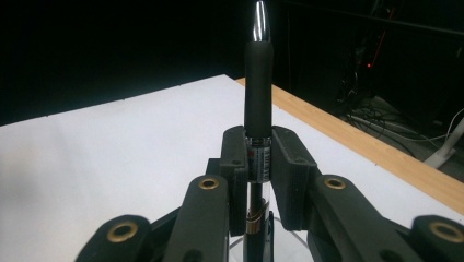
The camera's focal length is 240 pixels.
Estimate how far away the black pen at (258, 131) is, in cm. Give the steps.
Real size ≈ 1.1 cm
Endpoints: (245, 131), (270, 131)
Size in the image = 270 − 245 = 25 px
Depth = focal length × real size / size in the image = 240 × 1.1 / 25 = 10.6 cm
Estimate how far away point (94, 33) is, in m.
0.74
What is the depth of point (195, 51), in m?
1.07
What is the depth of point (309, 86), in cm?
157.0
